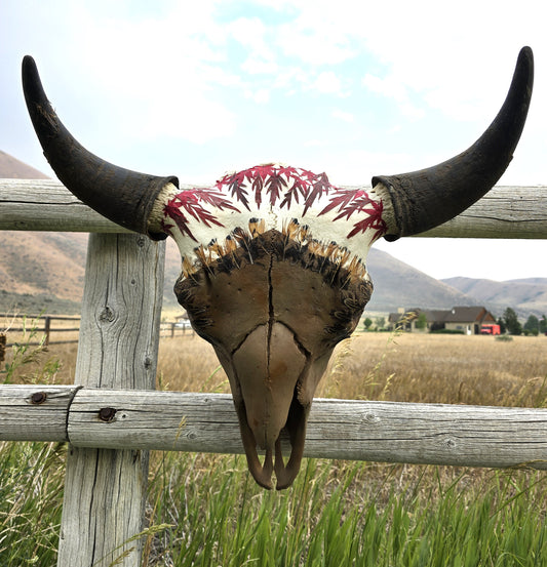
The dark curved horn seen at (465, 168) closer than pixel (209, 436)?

yes

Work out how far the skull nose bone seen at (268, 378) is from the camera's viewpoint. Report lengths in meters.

Around 0.788 meters.

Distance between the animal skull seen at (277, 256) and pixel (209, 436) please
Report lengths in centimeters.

I get 53.8 centimeters.

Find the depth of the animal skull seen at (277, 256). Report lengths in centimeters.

It's about 81.8 centimeters away.

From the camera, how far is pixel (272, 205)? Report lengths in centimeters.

It's 86.2 centimeters away.

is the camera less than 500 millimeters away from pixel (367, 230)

no

